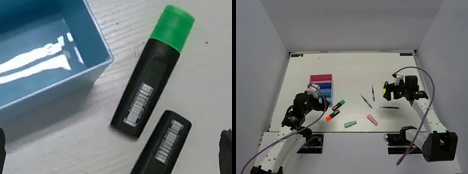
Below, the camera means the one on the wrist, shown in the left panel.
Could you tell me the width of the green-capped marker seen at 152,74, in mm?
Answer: 27 millimetres
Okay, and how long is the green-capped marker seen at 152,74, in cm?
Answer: 10.4 centimetres
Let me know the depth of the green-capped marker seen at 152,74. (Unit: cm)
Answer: 29.4 centimetres
